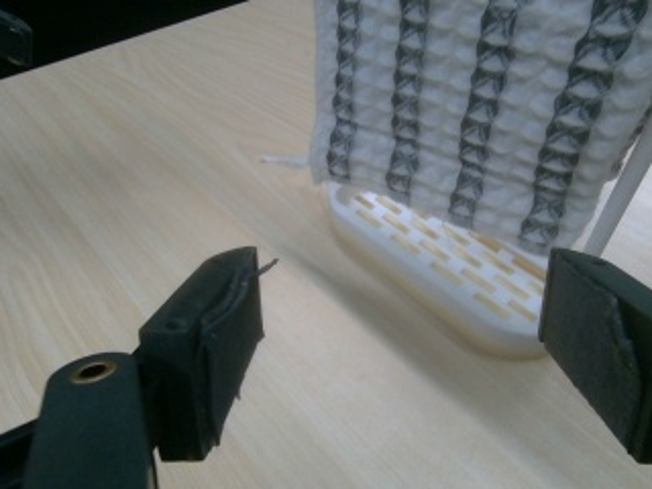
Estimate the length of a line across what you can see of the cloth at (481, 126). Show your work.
Actual size ≈ 14.1 cm
Edges: (316, 126), (638, 126)
Size in the image = 638 − 316 = 322 px
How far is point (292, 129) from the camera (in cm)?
38.0
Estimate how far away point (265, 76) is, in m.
0.445
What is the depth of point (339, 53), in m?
0.196
